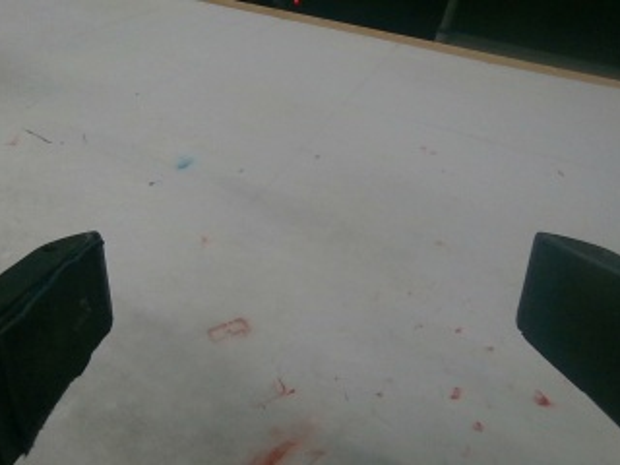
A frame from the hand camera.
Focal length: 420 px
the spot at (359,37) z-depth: 408 millimetres
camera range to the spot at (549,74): 388 millimetres
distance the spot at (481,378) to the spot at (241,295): 87 millimetres
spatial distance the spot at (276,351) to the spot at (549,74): 378 millimetres
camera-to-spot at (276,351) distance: 140 millimetres
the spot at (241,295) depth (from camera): 156 millimetres
